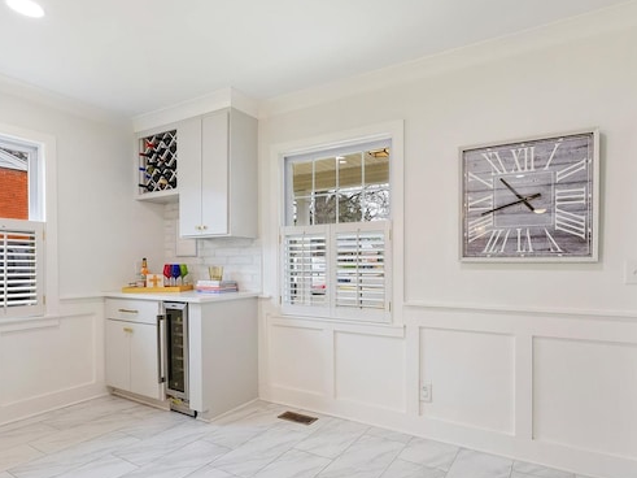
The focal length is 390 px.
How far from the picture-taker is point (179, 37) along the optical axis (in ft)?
8.07

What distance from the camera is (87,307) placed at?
11.6 feet

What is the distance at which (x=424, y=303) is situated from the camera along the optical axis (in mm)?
2583

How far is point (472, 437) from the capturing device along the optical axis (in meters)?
2.38

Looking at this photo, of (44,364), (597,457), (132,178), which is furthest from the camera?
(132,178)

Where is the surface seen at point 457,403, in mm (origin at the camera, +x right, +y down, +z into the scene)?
(898, 1059, 2449)

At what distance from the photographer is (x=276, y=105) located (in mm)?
3343

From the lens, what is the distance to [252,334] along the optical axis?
3325 millimetres

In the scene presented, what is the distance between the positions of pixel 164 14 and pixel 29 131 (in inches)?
69.4

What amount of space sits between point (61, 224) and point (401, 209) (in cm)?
278

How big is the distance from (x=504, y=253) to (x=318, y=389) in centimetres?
172

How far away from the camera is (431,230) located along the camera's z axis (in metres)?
2.58

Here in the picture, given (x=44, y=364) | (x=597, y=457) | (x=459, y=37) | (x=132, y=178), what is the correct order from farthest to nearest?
1. (x=132, y=178)
2. (x=44, y=364)
3. (x=459, y=37)
4. (x=597, y=457)

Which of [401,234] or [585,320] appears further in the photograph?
[401,234]

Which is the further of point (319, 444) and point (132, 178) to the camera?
point (132, 178)

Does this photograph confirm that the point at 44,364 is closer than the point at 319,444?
No

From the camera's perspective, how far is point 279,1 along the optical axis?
2111 millimetres

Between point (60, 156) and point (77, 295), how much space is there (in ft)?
3.82

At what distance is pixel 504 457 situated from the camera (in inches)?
88.7

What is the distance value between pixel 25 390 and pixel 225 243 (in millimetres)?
1867

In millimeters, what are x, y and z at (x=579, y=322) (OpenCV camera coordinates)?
(1457, 468, 2101)

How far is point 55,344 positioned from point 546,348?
3.64 m

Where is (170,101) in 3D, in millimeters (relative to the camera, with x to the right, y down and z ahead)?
(-1247, -1158, 3478)
